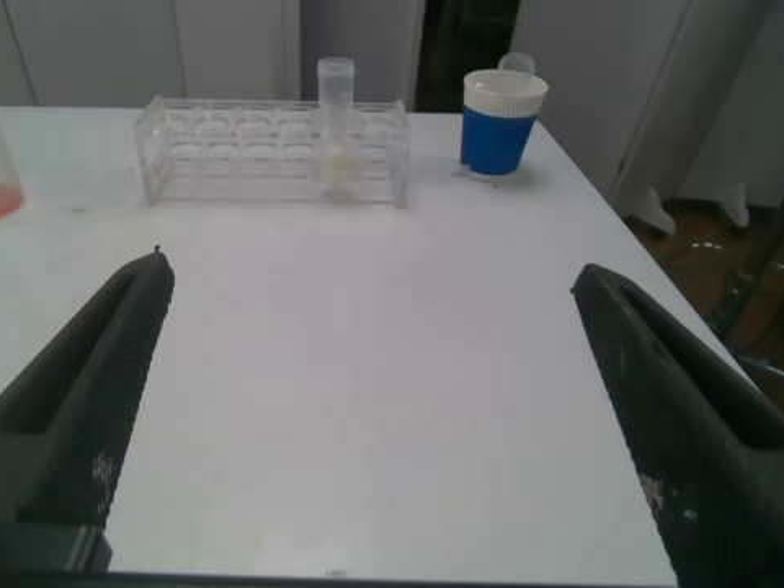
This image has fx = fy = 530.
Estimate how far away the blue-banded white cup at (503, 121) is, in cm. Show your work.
Real span ≈ 9.6 cm
Edge pixels: (501, 174), (506, 70)
Span in pixels = √((506 - 501)² + (174 - 70)²) = 104 px
Distance = focal length × real span / span in pixels = 530 × 9.6 / 104 = 48.9 cm
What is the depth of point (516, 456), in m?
0.288
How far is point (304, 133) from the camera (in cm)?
49.1
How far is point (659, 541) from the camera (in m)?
0.253
